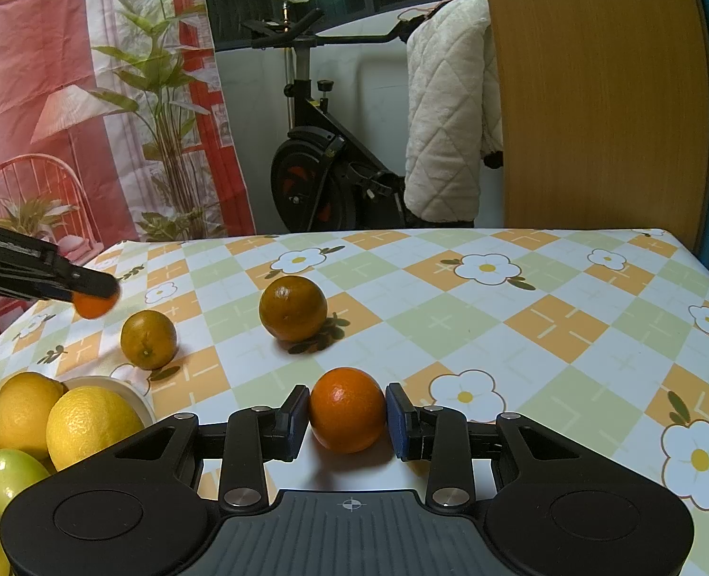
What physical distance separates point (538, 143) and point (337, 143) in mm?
780

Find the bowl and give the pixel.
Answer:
(127, 399)

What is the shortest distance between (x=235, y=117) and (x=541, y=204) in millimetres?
1300

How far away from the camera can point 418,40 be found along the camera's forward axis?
2.069ft

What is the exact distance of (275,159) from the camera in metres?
1.328

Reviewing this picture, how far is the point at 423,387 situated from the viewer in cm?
18.4

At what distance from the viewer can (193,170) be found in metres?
0.969

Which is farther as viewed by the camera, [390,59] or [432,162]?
[390,59]

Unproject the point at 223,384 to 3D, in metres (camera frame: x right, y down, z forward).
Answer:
(-0.084, 0.060, 0.209)

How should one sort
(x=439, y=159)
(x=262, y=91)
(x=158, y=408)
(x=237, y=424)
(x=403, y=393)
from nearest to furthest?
(x=237, y=424)
(x=403, y=393)
(x=158, y=408)
(x=439, y=159)
(x=262, y=91)

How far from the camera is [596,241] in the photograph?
0.303 metres

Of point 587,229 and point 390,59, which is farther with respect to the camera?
point 390,59

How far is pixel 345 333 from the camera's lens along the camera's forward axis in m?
0.236

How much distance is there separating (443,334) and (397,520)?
17.7 cm

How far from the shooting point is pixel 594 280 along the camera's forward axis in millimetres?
243

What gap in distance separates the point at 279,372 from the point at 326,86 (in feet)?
3.513

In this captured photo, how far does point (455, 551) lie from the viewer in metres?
0.041

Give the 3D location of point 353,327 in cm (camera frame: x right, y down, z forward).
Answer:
(-0.1, 2.7, 24.2)
